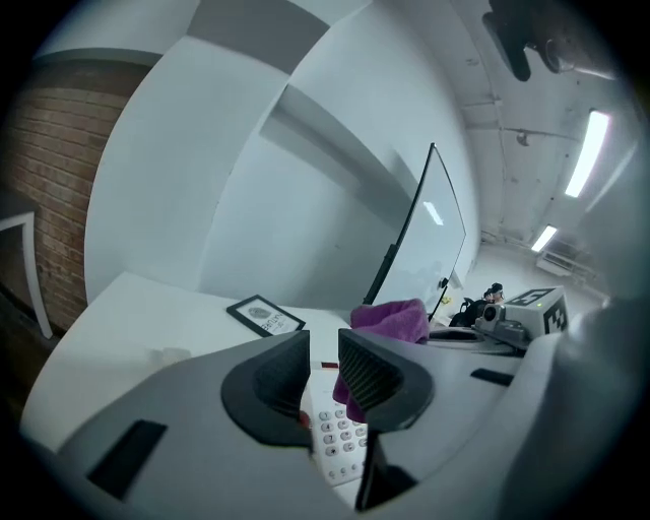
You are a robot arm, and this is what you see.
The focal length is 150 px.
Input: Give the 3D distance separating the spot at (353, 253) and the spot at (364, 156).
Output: 52.9 centimetres
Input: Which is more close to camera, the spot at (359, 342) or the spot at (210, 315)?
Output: the spot at (359, 342)
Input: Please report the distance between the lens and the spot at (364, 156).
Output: 63.2 centimetres
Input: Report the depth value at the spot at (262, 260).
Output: 65.0 centimetres
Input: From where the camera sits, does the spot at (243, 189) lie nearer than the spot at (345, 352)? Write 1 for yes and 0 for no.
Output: 0
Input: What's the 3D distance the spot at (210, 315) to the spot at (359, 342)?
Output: 40.8 centimetres
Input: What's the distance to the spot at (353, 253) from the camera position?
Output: 91.5 centimetres
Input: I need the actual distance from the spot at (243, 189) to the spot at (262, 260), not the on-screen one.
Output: 30.5 centimetres
